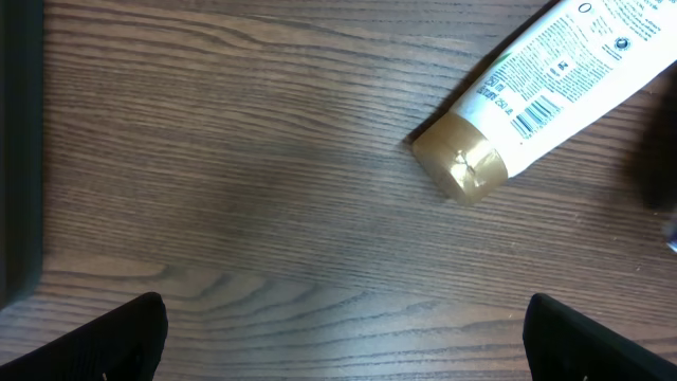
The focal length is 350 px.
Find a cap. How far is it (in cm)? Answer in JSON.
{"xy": [457, 155], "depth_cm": 16.8}
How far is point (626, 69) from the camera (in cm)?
16.6
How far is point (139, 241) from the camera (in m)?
0.23
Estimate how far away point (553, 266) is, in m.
0.23
